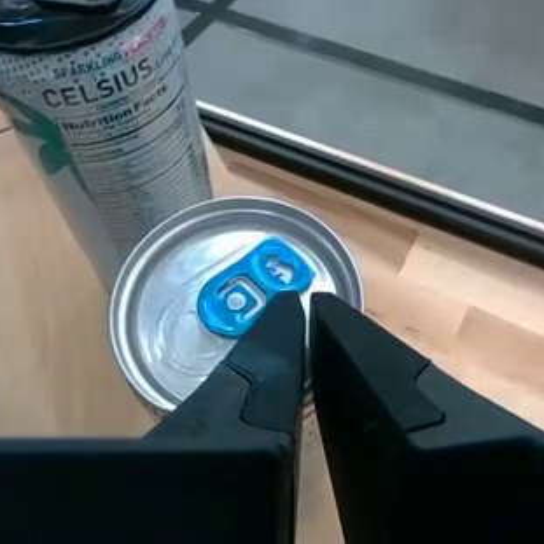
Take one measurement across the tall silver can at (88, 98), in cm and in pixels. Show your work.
Actual size ~ 5.2 cm
Endpoints: (19, 139), (181, 44)
Size in the image = sqrt((181 - 19)**2 + (139 - 44)**2) = 188 px
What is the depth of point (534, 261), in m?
0.422
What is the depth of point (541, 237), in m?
0.419
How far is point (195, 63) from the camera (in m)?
1.859
